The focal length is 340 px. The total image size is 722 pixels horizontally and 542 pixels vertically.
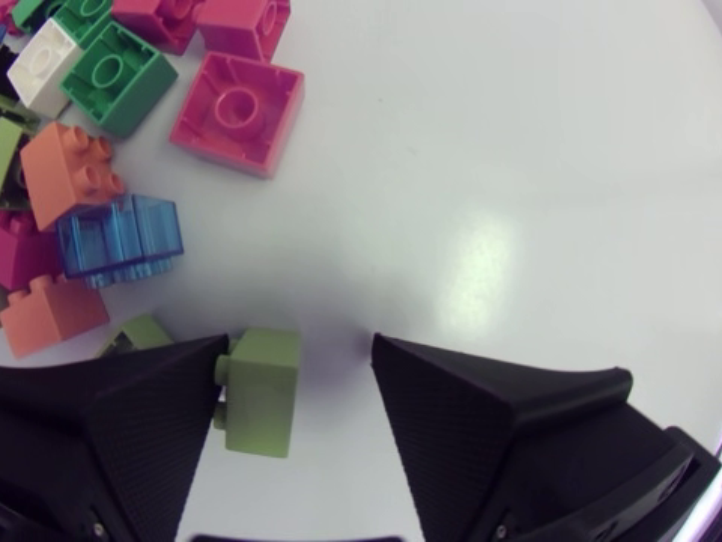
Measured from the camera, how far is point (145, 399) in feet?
0.183

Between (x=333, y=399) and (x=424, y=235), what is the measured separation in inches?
2.68

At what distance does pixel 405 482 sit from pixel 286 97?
0.518ft

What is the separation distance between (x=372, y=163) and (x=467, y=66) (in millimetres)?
60

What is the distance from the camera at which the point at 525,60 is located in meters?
0.119

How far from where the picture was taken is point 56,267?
0.094 m

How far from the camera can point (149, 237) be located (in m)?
0.082

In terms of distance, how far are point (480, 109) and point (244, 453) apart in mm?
166

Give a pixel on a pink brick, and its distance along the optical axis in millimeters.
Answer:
[238, 110], 92 millimeters

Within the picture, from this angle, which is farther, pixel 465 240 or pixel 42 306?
pixel 465 240

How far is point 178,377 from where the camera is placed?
0.234 feet

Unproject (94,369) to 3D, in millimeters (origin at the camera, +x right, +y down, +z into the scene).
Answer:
(-54, 22, 53)

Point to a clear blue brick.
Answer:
(119, 240)

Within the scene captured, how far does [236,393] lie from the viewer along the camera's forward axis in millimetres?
89

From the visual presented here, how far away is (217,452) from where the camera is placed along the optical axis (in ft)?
0.384

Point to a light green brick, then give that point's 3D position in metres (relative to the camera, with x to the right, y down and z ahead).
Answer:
(262, 395), at (-0.027, 0.036, 0.091)

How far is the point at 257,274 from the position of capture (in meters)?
0.112

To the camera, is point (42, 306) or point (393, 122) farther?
point (393, 122)

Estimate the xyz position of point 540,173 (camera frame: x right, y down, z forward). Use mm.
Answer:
(76, -38, 124)

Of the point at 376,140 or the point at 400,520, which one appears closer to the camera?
the point at 376,140
